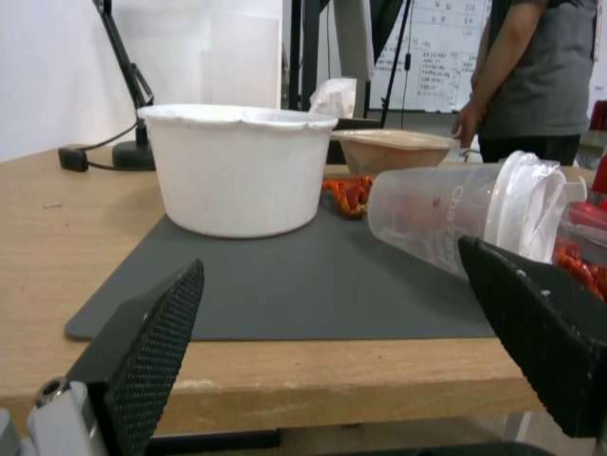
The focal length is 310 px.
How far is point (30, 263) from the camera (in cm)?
25.3
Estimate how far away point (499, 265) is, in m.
0.10
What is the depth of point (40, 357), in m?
0.17
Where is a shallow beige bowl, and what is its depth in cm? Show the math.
Location: (392, 146)
Opposite edges: (343, 152), (448, 152)
Size in the image = 448 - 343 = 105 px
Actual size ≈ 16.6 cm
Distance from the camera = focal length * actual size / size in the image = 310 * 16.6 / 105 = 49.0 cm
